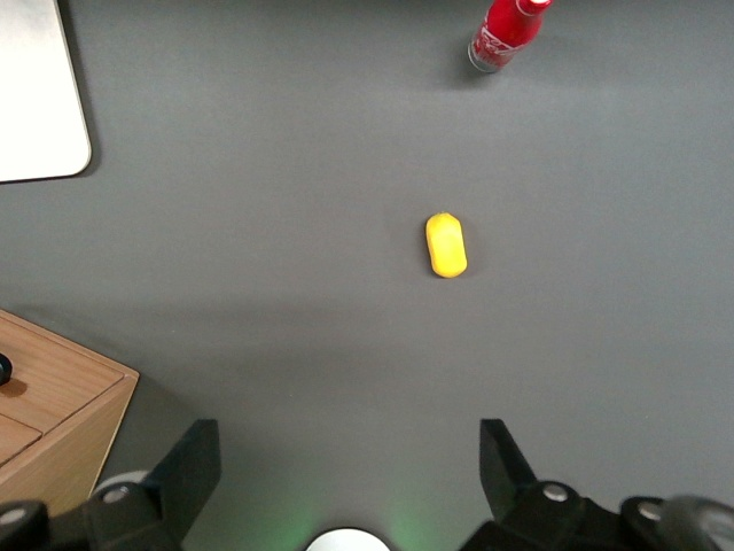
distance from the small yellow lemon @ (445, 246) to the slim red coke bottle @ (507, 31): 9 inches
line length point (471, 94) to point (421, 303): 11 inches
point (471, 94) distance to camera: 21 inches
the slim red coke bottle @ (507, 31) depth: 16 inches
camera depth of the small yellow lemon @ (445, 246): 21 inches
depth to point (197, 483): 5 inches
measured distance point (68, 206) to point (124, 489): 24 inches
